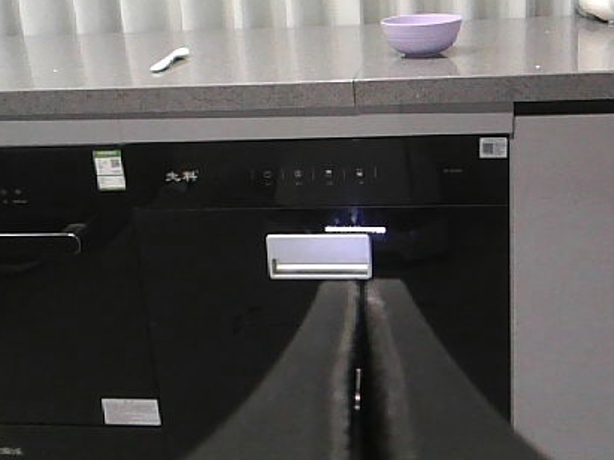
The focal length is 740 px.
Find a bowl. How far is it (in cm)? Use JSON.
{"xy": [416, 35], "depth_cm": 115.9}
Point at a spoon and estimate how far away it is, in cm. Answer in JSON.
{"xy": [180, 53], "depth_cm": 130.5}
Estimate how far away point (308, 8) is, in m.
1.692
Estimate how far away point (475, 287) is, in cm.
114.0
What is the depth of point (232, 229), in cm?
115.5
